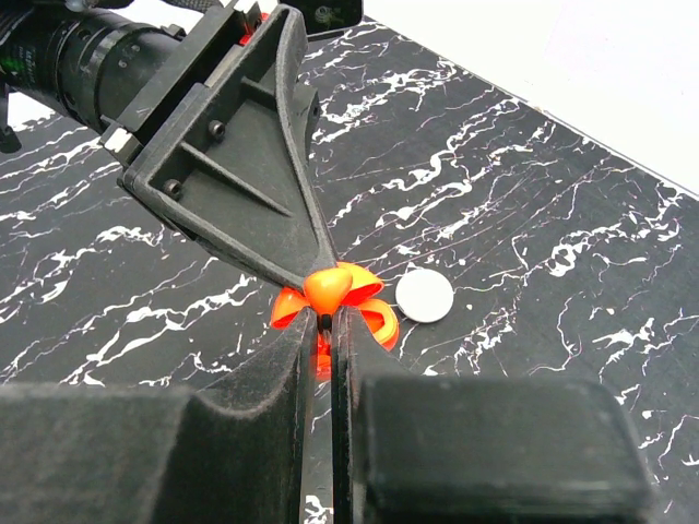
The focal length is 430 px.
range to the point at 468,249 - 41.9 centimetres.
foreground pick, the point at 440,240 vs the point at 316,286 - The point at 316,286.
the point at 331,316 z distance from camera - 14.0 centimetres.
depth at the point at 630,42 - 45.8 centimetres.
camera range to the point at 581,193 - 46.2 centimetres.
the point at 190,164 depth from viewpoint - 16.7 centimetres.
